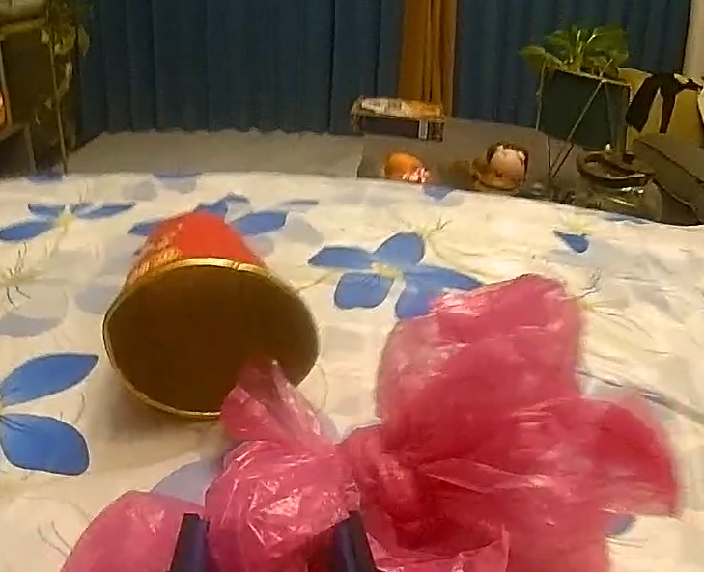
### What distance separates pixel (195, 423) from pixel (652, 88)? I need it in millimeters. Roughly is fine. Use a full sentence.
The actual distance between pixel (195, 423) and pixel (652, 88) is close to 2612 millimeters.

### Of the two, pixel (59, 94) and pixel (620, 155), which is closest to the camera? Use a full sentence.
For pixel (59, 94) versus pixel (620, 155), closer to the camera is pixel (620, 155).

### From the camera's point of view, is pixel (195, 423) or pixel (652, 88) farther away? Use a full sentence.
Of pixel (652, 88) and pixel (195, 423), the one with the larger depth is pixel (652, 88).

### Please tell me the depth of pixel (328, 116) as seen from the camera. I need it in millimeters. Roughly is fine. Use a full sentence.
From the viewpoint of this photo, pixel (328, 116) is 3007 millimeters away.

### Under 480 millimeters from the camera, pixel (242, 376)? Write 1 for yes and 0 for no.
1

